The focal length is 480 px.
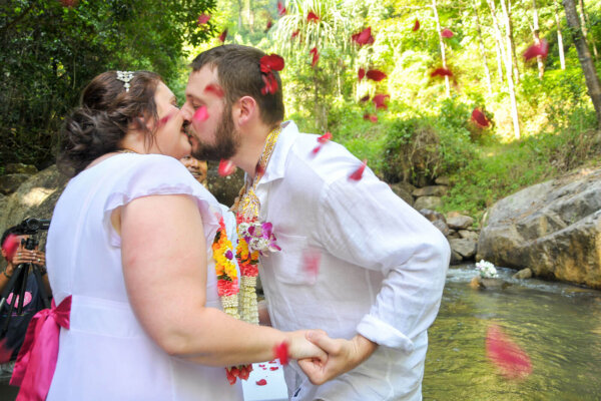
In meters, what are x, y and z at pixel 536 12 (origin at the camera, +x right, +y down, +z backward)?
(7.67, -6.10, -15.67)

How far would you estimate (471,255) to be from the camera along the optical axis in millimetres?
10227

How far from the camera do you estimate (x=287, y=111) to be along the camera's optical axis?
75.1ft

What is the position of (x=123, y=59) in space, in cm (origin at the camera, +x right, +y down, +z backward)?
(-367, -292, -1000)

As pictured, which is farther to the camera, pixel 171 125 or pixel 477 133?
pixel 477 133

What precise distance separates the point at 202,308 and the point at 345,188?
57 centimetres

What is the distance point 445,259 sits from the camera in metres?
1.49

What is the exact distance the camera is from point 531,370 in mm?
4566

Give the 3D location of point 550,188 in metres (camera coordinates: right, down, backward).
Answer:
(5.28, -0.24, -10.20)

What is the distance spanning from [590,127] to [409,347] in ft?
41.5

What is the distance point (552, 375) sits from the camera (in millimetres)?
4418

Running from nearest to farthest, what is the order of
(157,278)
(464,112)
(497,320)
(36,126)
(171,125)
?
(157,278), (171,125), (497,320), (36,126), (464,112)

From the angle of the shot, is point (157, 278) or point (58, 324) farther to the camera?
point (58, 324)

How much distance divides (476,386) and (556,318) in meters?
2.58

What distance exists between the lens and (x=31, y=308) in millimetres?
3562

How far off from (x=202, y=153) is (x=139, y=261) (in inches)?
30.7

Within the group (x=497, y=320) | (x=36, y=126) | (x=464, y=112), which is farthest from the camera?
(x=464, y=112)

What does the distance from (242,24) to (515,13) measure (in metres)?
34.4

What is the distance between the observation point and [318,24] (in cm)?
1988

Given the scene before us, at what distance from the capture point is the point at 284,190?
5.25 feet

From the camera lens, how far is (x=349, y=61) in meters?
21.5

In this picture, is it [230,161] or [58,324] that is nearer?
[58,324]

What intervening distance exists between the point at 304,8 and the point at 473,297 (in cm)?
1385
